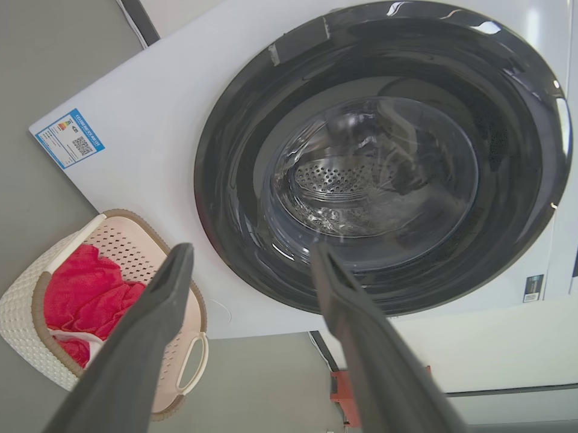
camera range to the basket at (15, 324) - 12.7 inches
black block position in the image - Not in the image
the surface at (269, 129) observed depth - 17.1 inches
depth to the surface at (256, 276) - 22.6 inches
